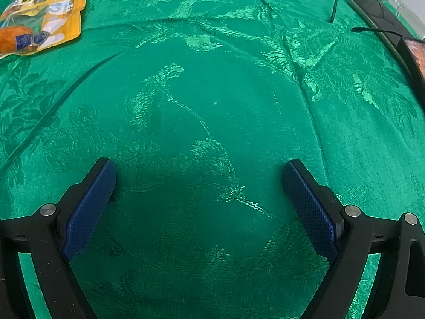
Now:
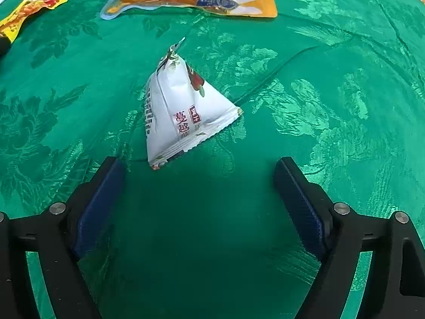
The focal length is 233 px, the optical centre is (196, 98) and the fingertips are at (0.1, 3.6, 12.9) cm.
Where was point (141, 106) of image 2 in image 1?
out of view
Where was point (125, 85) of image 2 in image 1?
out of view
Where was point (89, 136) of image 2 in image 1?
out of view
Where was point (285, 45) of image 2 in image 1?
[78, 66]
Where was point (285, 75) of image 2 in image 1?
[68, 104]
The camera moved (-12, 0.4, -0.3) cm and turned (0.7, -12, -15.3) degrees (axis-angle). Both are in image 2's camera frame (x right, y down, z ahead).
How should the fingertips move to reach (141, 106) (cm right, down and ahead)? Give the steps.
Same point in image 1: out of view, so can't triangulate
Depth ≈ 14.6 cm
Right of the camera = (x − centre x) × depth / focal length = (141 − 196) × 14.6 / 233 = -3.4 cm
Down from the camera = (y − centre y) × depth / focal length = (106 − 98) × 14.6 / 233 = 0.5 cm
Offset = (right, down, depth) − fingertips = (-3.4, 0.5, 14.6) − (0.1, 3.6, 12.9) = (-3.5, -3.1, 1.7) cm
Would closing now pinch that exact spot? no
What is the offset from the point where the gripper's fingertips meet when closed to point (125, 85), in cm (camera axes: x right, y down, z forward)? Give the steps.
Same point in image 1: out of view, so can't triangulate
Depth ≈ 15.8 cm
Right of the camera = (x − centre x) × depth / focal length = (125 − 196) × 15.8 / 233 = -4.8 cm
Down from the camera = (y − centre y) × depth / focal length = (85 − 98) × 15.8 / 233 = -0.9 cm
Offset = (right, down, depth) − fingertips = (-4.8, -0.9, 15.8) − (0.1, 3.6, 12.9) = (-4.9, -4.5, 2.9) cm
Would closing now pinch that exact spot? no
